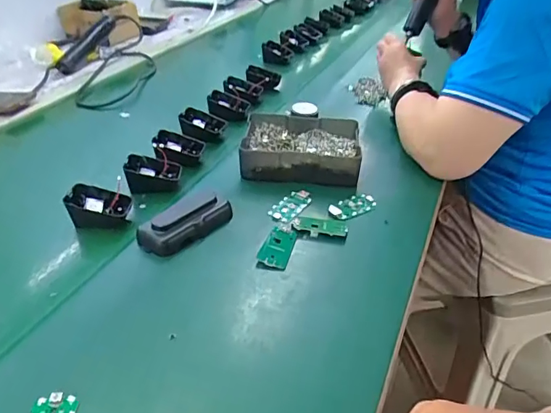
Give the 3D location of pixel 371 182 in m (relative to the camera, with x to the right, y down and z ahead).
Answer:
(0.136, -0.034, 0.644)

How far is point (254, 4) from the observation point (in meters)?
1.60

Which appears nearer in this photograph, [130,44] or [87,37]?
[87,37]

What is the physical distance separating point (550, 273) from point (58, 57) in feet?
3.50

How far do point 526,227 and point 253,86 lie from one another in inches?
21.19

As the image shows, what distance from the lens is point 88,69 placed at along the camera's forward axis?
1.08 m

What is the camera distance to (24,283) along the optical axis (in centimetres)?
85.8

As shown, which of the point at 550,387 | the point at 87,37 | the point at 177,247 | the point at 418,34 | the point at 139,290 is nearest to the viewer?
the point at 139,290

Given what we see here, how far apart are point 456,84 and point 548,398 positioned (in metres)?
1.05

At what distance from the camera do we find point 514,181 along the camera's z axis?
0.68 meters

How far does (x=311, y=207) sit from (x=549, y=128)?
34.3 cm

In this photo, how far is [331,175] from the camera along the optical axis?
0.61 metres

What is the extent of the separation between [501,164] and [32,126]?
0.80 m

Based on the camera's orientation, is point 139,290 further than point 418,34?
No

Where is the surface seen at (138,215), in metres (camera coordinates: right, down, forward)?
(-0.173, 0.011, 0.587)

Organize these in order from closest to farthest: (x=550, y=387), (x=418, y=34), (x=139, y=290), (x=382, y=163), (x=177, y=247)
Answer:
1. (x=139, y=290)
2. (x=177, y=247)
3. (x=382, y=163)
4. (x=418, y=34)
5. (x=550, y=387)

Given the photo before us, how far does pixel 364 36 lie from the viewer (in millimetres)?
1329

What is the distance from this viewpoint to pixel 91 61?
1089 mm

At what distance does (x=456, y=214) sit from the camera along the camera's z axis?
0.75 metres

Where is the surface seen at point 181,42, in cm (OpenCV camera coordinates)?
(-27.6, -48.2, 136.2)

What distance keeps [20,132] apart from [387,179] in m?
0.65

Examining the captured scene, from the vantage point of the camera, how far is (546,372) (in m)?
1.20
